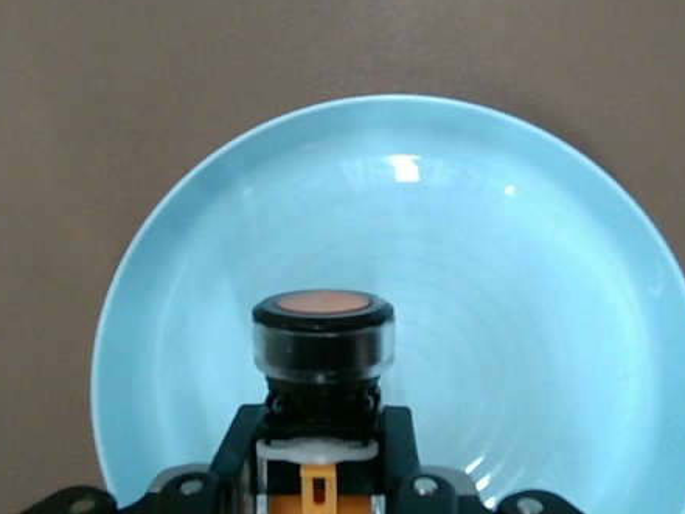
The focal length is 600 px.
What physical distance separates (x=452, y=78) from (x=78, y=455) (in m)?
0.18

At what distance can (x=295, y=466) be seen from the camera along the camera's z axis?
0.14 meters

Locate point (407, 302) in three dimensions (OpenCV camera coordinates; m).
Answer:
(0.021, 0.014, 0.194)

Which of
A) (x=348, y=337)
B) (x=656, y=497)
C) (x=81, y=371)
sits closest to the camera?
(x=348, y=337)

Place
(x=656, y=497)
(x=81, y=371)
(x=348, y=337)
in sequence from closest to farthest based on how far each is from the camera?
(x=348, y=337), (x=656, y=497), (x=81, y=371)

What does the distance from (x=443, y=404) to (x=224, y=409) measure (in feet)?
0.24

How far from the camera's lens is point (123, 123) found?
19.9cm

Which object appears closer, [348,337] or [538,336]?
[348,337]

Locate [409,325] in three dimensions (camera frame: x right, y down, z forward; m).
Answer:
(0.022, 0.022, 0.195)

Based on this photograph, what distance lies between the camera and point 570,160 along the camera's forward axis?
174mm

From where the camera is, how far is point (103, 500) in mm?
115

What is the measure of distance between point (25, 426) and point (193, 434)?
0.06 metres

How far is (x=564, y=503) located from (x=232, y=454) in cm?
7.0

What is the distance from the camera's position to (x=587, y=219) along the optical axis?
182mm

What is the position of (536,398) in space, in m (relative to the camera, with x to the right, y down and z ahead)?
(0.063, 0.045, 0.193)

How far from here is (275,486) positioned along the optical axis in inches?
5.44

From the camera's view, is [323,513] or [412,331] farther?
[412,331]

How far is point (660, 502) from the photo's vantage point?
7.18 inches

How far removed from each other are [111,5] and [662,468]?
8.99 inches

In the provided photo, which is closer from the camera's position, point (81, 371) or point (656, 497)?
point (656, 497)

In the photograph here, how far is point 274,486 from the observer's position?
5.44 inches

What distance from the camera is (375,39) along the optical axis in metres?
0.19

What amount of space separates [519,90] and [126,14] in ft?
0.43
